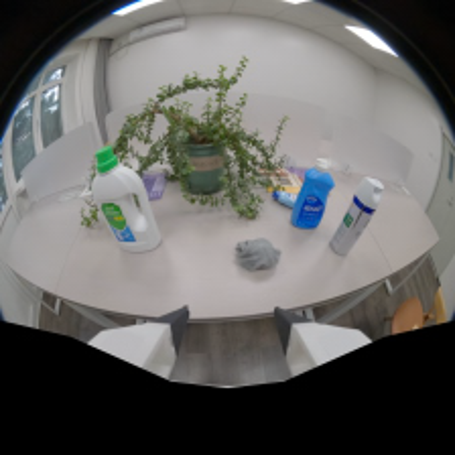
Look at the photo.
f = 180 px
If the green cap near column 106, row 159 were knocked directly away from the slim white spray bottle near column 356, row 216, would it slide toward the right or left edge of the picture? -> left
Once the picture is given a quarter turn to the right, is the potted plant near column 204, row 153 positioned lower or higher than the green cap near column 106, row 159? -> lower
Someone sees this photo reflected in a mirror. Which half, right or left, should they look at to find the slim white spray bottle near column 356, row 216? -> left
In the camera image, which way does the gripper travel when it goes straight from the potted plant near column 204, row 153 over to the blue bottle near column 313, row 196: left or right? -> right
